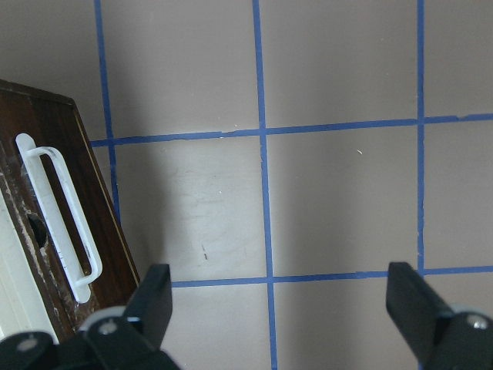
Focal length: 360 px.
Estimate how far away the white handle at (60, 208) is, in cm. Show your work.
Real span: about 15.9 cm
Edges: (38, 147), (88, 282)
Span in the image = sqrt((88 - 38)^2 + (282 - 147)^2) = 144 px
Depth = focal length * real span / span in the image = 360 * 15.9 / 144 = 39.8 cm
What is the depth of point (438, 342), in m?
0.083
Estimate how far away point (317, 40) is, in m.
0.528
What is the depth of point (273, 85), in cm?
53.7
